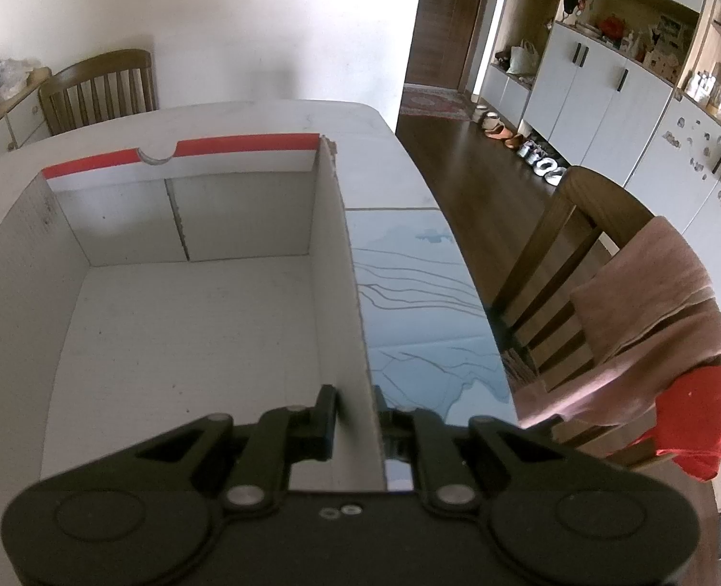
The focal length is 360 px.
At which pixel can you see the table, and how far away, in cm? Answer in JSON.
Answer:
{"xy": [274, 118], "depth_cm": 45.8}

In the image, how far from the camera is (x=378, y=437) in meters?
0.094

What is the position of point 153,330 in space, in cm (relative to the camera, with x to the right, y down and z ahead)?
(-15.1, 2.5, 22.9)

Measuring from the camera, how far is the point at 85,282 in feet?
0.801

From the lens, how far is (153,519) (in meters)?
0.042

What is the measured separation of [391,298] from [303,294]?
0.224 ft

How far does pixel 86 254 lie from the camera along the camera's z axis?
243mm

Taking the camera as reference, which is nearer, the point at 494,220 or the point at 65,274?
the point at 65,274

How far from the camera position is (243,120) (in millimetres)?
449

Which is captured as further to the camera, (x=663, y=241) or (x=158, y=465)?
(x=663, y=241)

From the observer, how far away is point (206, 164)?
8.21 inches

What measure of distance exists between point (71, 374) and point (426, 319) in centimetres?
27.2

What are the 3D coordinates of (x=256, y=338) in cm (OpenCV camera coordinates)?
(-7.1, 3.1, 23.7)

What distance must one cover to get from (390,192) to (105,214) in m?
0.274

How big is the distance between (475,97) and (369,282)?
2.998 meters

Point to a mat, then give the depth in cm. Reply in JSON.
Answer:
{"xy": [418, 327], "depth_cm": 26.5}

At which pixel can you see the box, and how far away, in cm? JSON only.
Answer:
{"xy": [183, 317], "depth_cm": 23.9}

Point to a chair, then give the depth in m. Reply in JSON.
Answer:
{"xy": [99, 89], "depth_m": 0.826}

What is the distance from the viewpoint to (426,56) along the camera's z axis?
240.2 centimetres

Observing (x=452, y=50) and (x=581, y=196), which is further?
(x=452, y=50)

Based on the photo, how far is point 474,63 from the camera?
7.989 feet
